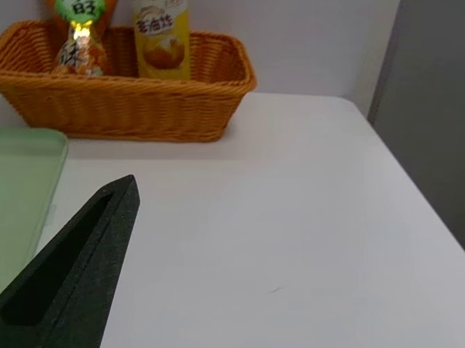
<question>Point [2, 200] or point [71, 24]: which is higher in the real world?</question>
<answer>point [71, 24]</answer>
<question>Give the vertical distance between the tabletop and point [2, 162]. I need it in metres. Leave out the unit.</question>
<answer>0.000</answer>
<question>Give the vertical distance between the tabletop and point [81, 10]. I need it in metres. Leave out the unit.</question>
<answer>0.121</answer>
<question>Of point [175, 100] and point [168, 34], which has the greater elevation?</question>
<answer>point [168, 34]</answer>
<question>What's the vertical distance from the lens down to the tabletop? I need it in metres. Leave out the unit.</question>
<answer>0.277</answer>
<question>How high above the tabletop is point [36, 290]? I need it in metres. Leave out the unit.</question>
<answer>0.211</answer>
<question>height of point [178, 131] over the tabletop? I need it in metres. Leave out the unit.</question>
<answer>0.016</answer>
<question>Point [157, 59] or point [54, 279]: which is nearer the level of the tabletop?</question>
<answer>point [157, 59]</answer>
